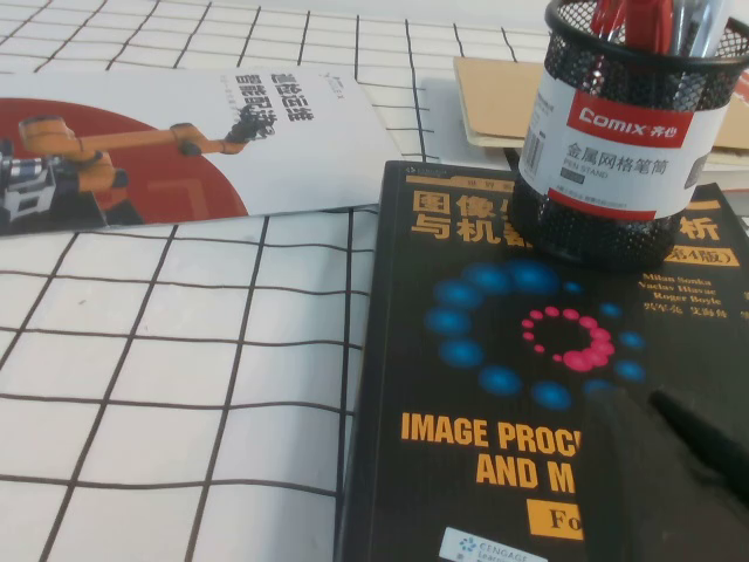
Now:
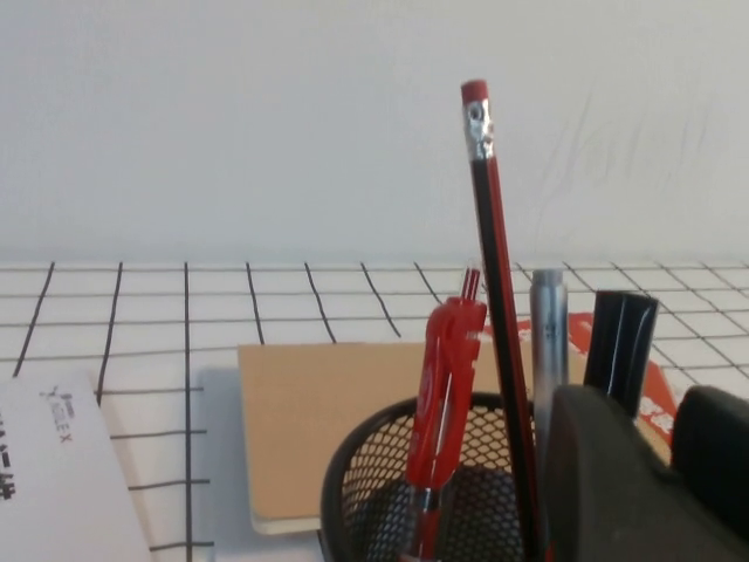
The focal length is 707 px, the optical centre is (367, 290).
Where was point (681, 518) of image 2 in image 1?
on the gripper
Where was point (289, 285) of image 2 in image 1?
[487, 39]
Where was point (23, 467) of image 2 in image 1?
[317, 108]
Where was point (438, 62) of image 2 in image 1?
out of view
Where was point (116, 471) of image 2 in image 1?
[374, 117]
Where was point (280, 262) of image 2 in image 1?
[479, 25]
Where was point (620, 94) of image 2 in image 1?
out of view
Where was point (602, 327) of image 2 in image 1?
moved
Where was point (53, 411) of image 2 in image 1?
[329, 83]
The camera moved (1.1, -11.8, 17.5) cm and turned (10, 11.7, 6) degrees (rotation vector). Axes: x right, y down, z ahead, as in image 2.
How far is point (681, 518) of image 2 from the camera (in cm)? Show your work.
In image 1: it moves with the camera, so can't triangulate
Estimated depth ≈ 7.8 cm
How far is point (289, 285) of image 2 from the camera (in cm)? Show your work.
In image 1: (487, 39)
Lens distortion: small
Without the rotation = (487, 39) rotated by (-10, -11.7, -6) degrees = (320, 170)
Parallax in y = 170 - 285 = -115 px
Pixels from centre = 170 - 290 = -120 px
Depth = (focal length * move down - pixels from centre * move ahead) / parallax = (707 * (-11.8) - (-120) * 17.5) / (-115) = (-8342.6 - (-2100)) / (-115) = -6242.6 / (-115) = 54.3 cm
